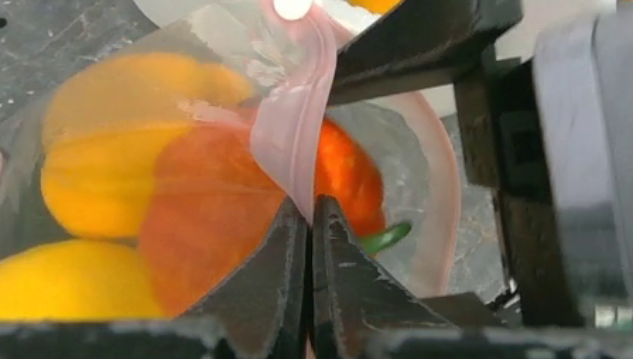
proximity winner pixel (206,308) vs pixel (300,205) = pixel (206,308)
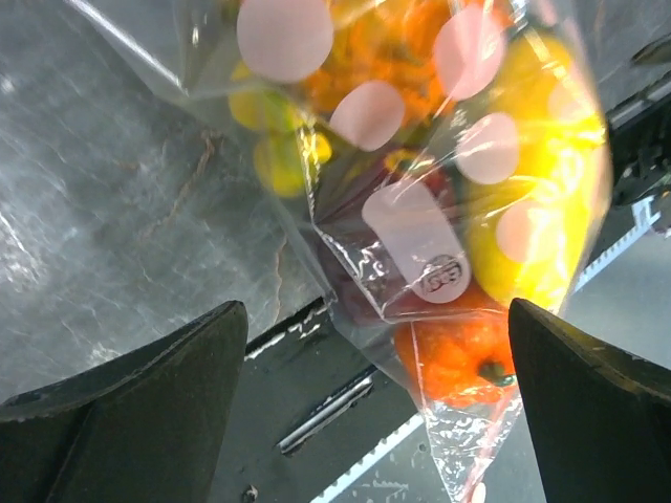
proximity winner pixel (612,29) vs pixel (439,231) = pixel (439,231)
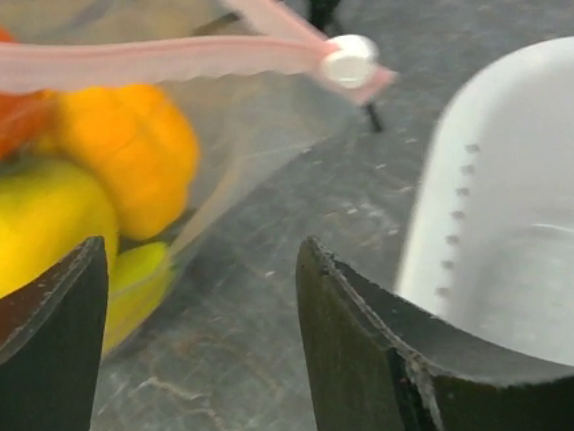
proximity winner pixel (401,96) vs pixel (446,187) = pixel (446,187)
